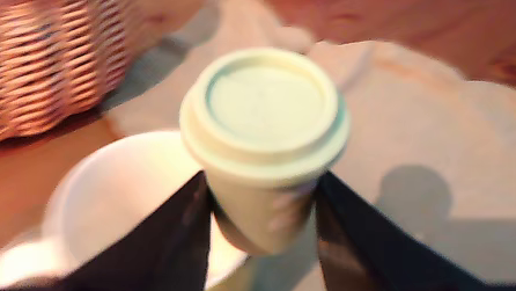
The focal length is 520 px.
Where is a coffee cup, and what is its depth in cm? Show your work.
Location: (263, 116)
Endpoints: (206, 173), (348, 113)
Size in the image = √((348 − 206)² + (173 − 113)²) = 154 px
Physical size ≈ 3.1 cm
Distance = focal length × physical size / size in the image = 520 × 3.1 / 154 = 10.5 cm
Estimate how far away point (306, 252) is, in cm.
27.7
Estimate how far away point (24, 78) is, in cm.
29.2
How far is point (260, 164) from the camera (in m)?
0.10
